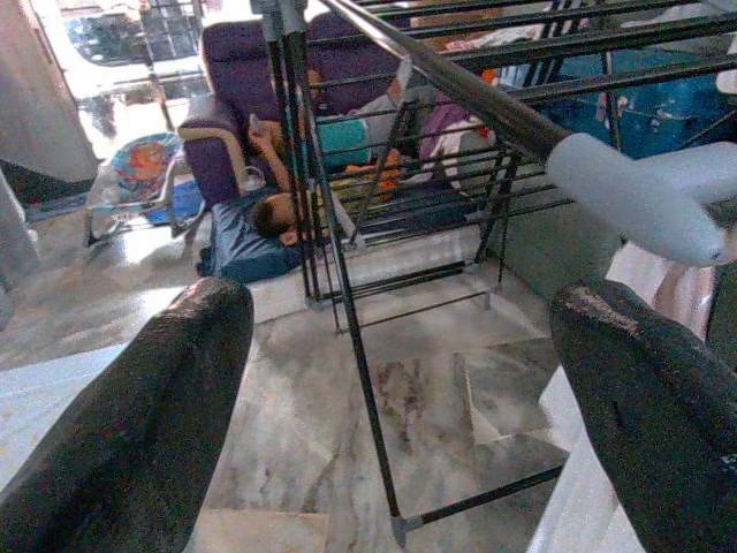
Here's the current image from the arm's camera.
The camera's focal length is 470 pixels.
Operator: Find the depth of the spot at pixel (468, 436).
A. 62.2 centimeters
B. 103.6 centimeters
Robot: B
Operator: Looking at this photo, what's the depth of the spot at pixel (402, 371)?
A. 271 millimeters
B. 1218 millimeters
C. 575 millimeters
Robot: B
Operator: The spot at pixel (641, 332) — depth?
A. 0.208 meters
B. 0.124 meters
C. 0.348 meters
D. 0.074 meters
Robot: D
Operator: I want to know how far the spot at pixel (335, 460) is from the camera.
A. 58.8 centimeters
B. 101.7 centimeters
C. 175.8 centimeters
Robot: B
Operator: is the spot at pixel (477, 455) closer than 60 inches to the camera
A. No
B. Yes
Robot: B
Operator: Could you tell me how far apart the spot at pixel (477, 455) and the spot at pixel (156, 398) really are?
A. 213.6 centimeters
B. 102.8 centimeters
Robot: B
